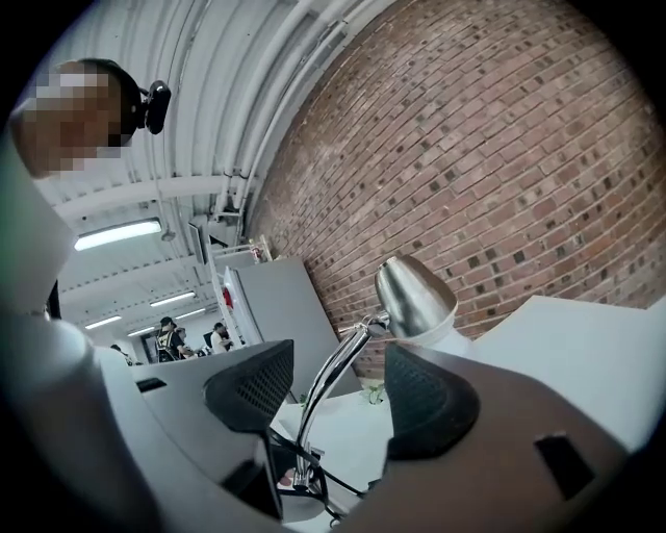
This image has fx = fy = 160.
Which is nearer to us in this shot, the surface at (365, 144) or the surface at (295, 288)? the surface at (365, 144)
Which is nearer to us in this shot, the surface at (229, 181) or the surface at (351, 242)? the surface at (351, 242)
How far is the surface at (284, 211) from me, looking through this camera (metres)? No need to be exact. around 1.4 m
Find the distance between the surface at (277, 150) and the camera. Use metres. No need to be exact. around 1.3 m
I need the actual distance from the surface at (229, 181) to the surface at (295, 288), not the on-screen one. Use metres. No need to be exact. around 1.3 m
So how far away from us is the surface at (276, 210) in this picture (metres)? No need to be exact. around 1.5 m
